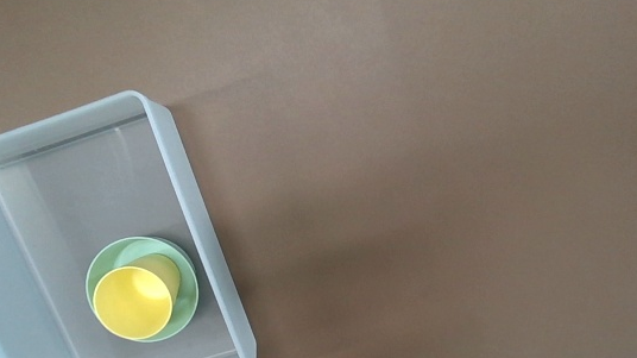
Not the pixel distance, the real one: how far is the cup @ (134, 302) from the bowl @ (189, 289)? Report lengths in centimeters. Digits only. 7.1
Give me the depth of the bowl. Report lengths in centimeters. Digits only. 52.9
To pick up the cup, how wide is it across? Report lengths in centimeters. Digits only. 8.8
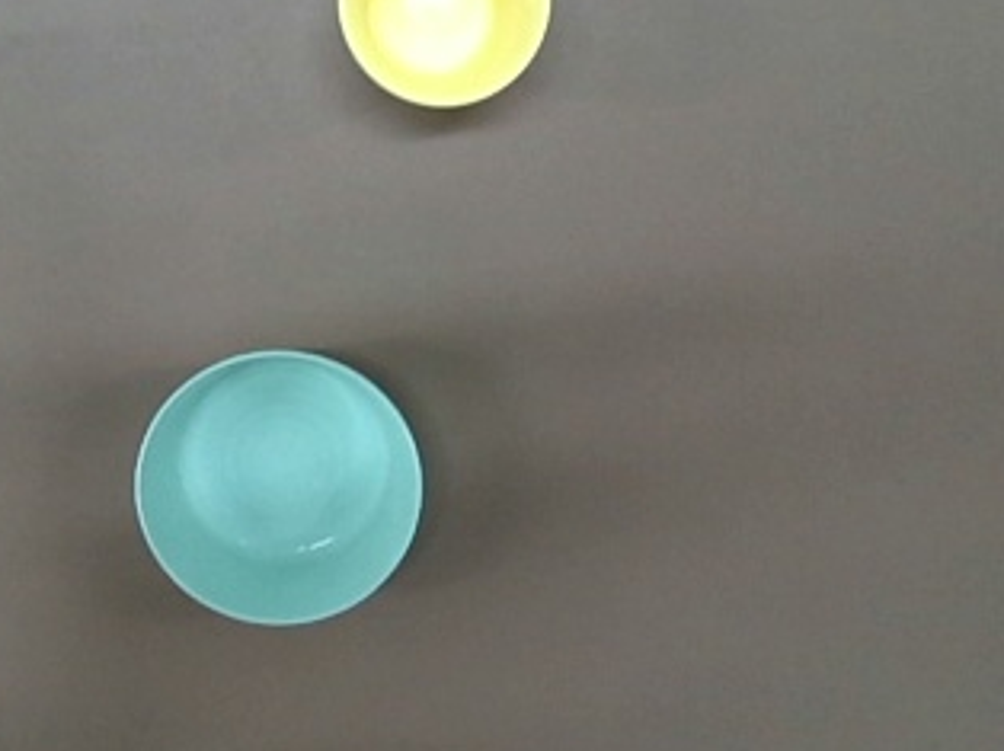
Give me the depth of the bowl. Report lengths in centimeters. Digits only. 56.4
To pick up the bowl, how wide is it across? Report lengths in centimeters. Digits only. 12.5
